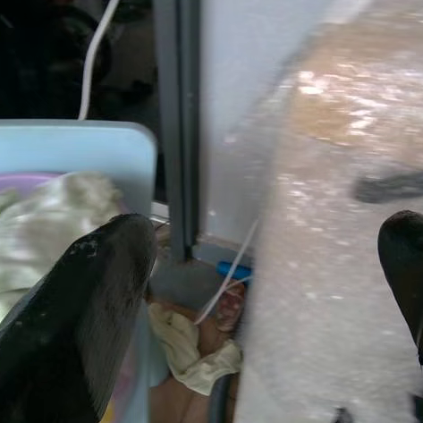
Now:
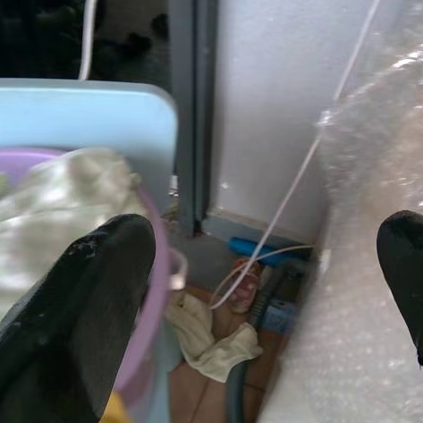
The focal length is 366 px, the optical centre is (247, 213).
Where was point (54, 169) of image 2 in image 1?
[52, 185]
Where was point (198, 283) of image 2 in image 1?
[187, 304]
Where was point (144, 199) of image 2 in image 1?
[122, 209]
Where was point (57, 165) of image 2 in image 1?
[55, 182]
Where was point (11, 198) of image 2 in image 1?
[20, 204]
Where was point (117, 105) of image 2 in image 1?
[106, 139]
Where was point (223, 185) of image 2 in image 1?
[210, 213]
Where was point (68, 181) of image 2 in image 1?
[63, 193]
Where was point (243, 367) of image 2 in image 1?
[227, 380]
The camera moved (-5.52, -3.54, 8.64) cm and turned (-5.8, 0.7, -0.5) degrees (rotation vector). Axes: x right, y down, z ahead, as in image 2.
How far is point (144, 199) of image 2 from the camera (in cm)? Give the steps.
In image 1: (122, 209)
Lens distortion: small
Without the rotation = (122, 209) rotated by (5.8, -0.7, 0.5) degrees = (116, 171)
Parallax in x = 116 - 144 = -28 px
Pixels from centre = 116 - 247 = -131 px
Depth = (focal length * move right - pixels from centre * move ahead) / parallax = (366 * (-5.52) - (-131) * 8.64) / (-28) = (-2020.32 - (-1131.84)) / (-28) = -888.48 / (-28) = 31.7 cm
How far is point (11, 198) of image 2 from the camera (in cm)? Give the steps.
In image 1: (20, 204)
Lens distortion: small
Without the rotation = (20, 204) rotated by (5.8, -0.7, 0.5) degrees = (12, 164)
Parallax in y = 164 - 198 = -34 px
Pixels from centre = 164 - 213 = -49 px
Depth = (focal length * move down - pixels from centre * move ahead) / parallax = (366 * (-3.54) - (-49) * 8.64) / (-34) = (-1295.64 - (-423.36)) / (-34) = -872.28 / (-34) = 25.7 cm
